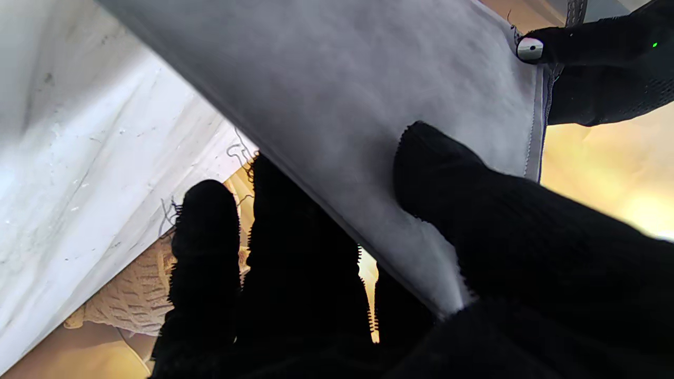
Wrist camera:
3D dist pixel [41, 77] to pixel [86, 118] = 4 cm
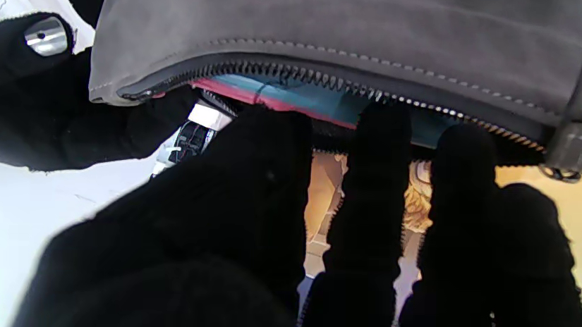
3D dist pixel [549, 191] to pixel [210, 198] = 50 cm
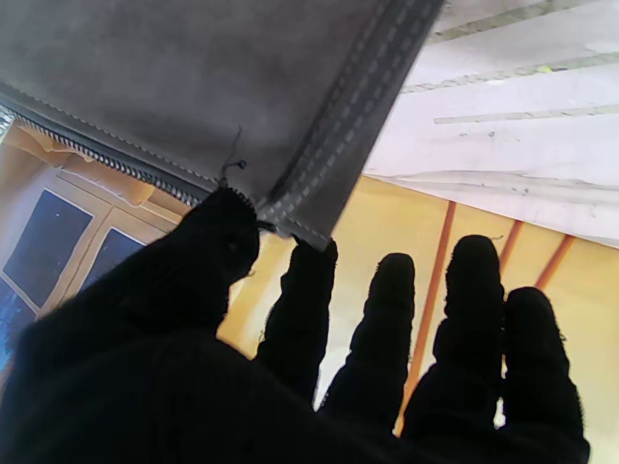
3D dist pixel [583, 35] to pixel [572, 73] = 3 cm
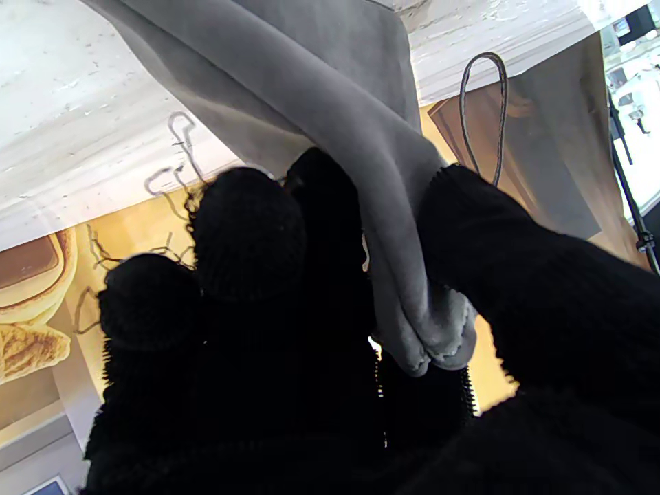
3D dist pixel [409, 335] to the gray cloth at [370, 172] = 4 cm
